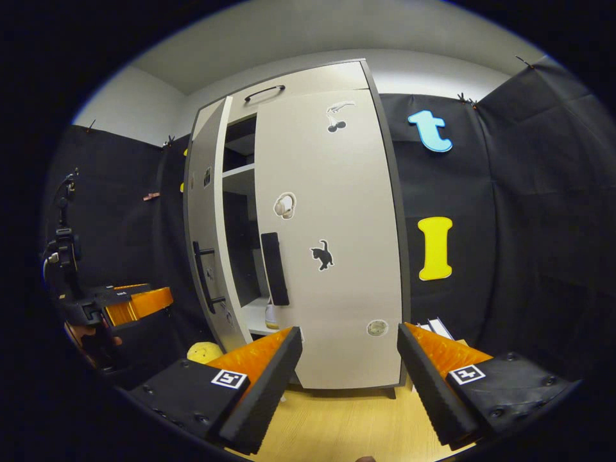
The camera's distance to point (x=412, y=299) comes out to 80.0 cm.
Along the camera's viewing axis, point (x=265, y=129) is 39.7 cm out.
Relative to the camera, point (x=418, y=166) sits at a depth of 76.8 cm.
